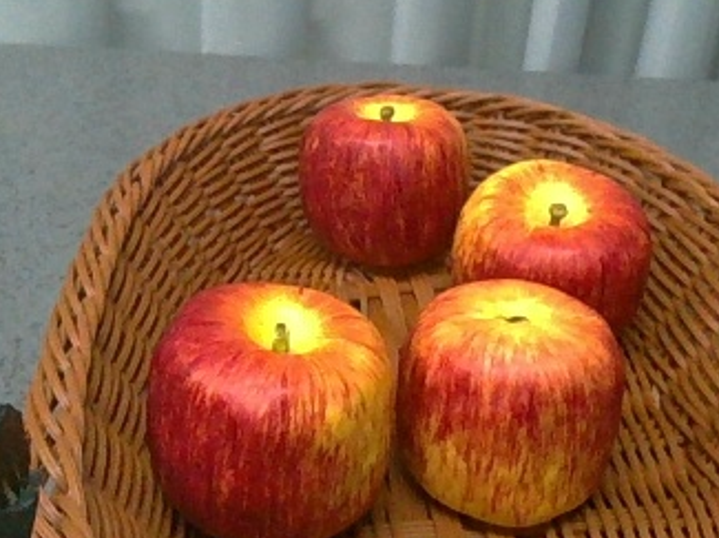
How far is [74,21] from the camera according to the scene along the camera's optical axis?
0.643m

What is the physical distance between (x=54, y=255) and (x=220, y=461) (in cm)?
21.6

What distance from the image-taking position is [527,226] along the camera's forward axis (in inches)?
12.21

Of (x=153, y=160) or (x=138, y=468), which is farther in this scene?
(x=153, y=160)

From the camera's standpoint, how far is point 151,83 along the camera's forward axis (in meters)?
0.591

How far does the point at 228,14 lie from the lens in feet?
2.064

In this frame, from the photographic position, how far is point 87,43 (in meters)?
0.657

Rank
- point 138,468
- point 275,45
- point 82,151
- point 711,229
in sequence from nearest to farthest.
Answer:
1. point 138,468
2. point 711,229
3. point 82,151
4. point 275,45

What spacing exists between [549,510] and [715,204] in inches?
5.83

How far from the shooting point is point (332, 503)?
0.231 meters

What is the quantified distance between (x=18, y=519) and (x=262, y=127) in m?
0.316

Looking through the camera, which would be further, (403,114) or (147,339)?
(403,114)

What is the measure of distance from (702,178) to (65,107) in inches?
15.01

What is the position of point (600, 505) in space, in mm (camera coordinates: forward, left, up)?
(279, -74, -72)

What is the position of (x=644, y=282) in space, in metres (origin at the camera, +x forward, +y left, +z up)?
(0.324, -0.102, -0.004)

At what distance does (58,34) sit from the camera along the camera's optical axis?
64.4cm

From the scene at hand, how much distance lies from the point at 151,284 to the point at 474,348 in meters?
0.126

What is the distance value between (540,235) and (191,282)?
13.4 centimetres

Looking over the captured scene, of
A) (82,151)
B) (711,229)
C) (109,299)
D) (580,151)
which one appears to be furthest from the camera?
(82,151)

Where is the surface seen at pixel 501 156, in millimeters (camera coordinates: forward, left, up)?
(411, -65, 52)

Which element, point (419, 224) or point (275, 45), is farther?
point (275, 45)

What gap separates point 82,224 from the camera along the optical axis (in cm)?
42.6

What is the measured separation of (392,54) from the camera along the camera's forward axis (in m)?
0.662
